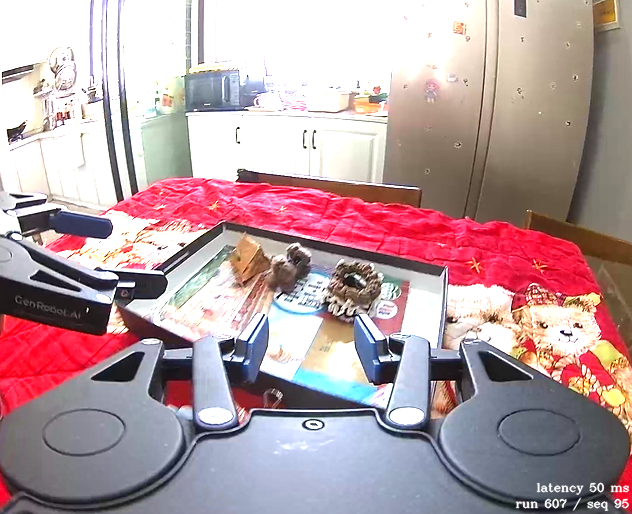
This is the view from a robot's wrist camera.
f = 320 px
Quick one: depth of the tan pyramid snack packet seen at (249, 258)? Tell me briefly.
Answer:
Roughly 39.2 cm.
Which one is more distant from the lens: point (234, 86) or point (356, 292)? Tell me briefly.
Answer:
That's point (234, 86).
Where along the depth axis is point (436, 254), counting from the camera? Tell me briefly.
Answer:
Maybe 47.1 cm.
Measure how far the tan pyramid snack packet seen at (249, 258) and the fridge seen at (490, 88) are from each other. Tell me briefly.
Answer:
They're about 124.3 cm apart.
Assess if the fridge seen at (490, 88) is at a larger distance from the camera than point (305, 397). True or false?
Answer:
true
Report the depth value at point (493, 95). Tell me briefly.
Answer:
About 107.2 cm from the camera.
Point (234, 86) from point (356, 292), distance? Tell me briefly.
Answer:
Straight line: 189.4 cm.
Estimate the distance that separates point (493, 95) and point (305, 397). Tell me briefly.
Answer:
Roughly 134.9 cm in a straight line.
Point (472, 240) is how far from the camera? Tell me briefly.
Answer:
Around 50.4 cm.
